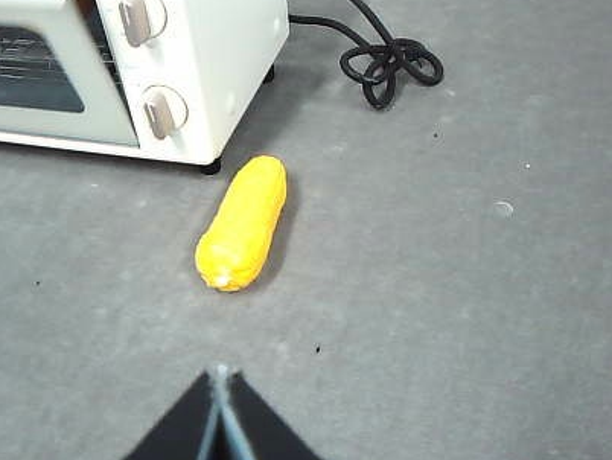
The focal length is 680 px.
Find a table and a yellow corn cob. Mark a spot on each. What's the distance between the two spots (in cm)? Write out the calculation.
Table: at (518, 351), depth ≈ 40.6 cm
Yellow corn cob: at (244, 221), depth ≈ 46.6 cm
Offset in the image plane ≈ 17.8 cm
Depth offset = 46.6 − 40.6 = 6.0 cm
Distance = √(offset in the image plane² + depth offset²) = √(17.8² + 6.0²) = 18.8 cm
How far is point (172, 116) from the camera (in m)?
0.510
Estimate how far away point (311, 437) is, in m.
0.387
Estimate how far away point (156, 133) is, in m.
0.515
